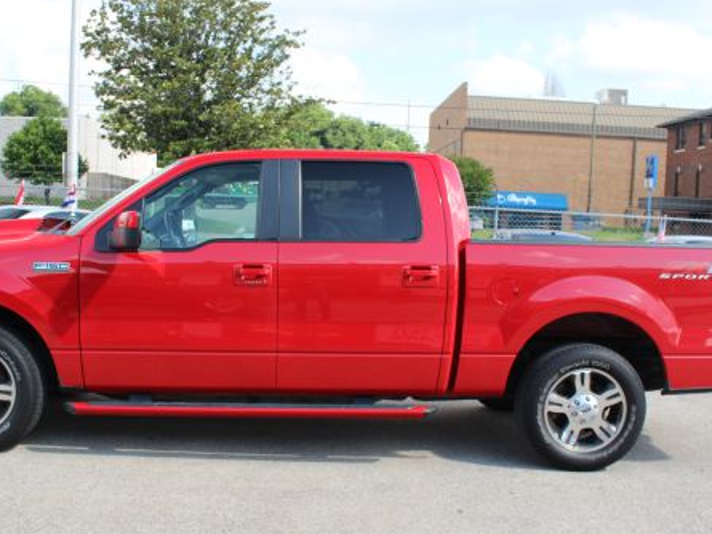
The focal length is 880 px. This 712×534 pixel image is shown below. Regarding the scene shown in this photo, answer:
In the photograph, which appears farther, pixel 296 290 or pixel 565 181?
pixel 565 181

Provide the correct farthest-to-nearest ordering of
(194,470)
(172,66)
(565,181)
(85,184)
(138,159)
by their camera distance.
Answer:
(565,181) → (138,159) → (85,184) → (172,66) → (194,470)

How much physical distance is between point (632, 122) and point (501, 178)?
13.2 meters

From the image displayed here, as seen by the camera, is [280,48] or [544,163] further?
[544,163]

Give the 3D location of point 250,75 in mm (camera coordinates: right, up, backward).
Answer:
(-2601, 4704, -21625)

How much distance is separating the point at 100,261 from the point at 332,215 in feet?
4.75

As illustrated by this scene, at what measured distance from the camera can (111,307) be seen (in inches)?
209

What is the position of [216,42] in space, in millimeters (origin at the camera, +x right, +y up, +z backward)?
(-3400, 5487, -21443)

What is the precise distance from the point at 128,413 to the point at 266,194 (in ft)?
5.25

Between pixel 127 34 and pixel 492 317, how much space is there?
17886 millimetres

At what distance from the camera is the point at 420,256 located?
17.6ft

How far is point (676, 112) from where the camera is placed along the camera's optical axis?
79.1 metres

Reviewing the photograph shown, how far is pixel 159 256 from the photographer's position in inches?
210

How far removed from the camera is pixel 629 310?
544 cm

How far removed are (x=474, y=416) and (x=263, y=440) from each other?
191 cm

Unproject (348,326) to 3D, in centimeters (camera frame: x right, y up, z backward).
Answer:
(-5, -37, -534)

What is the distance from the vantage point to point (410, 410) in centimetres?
535

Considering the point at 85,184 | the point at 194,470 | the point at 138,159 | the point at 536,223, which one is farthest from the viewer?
the point at 138,159

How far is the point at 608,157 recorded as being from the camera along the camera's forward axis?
247 feet

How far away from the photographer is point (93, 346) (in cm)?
535

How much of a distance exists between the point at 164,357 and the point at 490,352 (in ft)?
6.59

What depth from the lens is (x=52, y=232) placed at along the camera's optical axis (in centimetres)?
574
